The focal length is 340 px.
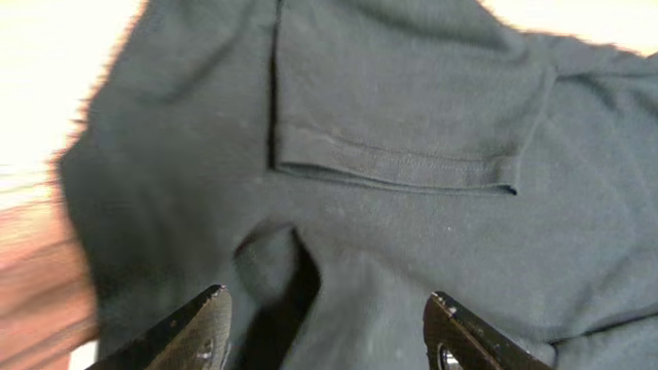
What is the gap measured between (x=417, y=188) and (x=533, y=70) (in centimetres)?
13.0

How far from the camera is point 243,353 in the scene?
13.6 centimetres

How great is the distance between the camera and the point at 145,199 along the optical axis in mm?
129

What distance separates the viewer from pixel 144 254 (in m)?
0.13

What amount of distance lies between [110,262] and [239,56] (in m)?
0.10

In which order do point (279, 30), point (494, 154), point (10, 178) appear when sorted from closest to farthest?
point (10, 178) → point (279, 30) → point (494, 154)

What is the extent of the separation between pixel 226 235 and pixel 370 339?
83 mm

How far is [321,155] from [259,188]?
0.109ft

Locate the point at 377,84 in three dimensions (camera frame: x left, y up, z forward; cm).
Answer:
(-2.5, 5.3, 17.6)

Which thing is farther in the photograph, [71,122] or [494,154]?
[494,154]

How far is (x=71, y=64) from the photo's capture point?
0.410ft

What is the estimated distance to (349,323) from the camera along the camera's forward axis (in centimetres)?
15.5

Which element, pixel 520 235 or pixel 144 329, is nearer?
pixel 144 329

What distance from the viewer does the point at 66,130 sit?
122 millimetres

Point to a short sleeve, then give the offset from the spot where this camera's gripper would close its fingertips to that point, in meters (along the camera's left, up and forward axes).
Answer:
[400,103], offset (-0.039, 0.078, 0.085)

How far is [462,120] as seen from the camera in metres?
0.20

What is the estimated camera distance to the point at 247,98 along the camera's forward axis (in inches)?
5.86

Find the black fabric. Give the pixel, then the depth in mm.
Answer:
(576, 206), 226 mm

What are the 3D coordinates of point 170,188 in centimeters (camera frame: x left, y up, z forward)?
(6.4, -0.1, 13.3)
